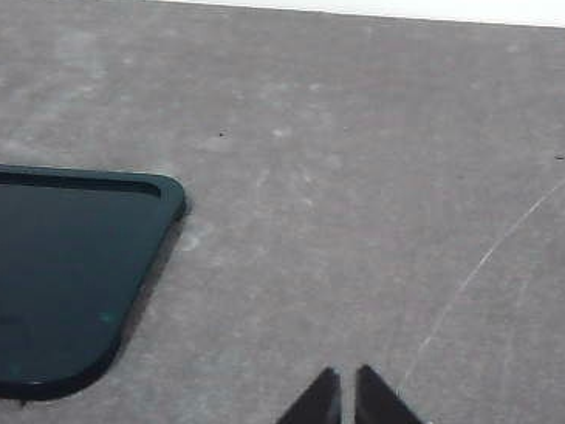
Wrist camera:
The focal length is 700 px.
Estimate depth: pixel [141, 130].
about 46 cm
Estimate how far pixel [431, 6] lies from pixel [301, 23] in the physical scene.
about 13 cm
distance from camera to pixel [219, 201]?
about 39 cm
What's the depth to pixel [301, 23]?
about 65 cm
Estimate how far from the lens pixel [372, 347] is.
about 29 cm
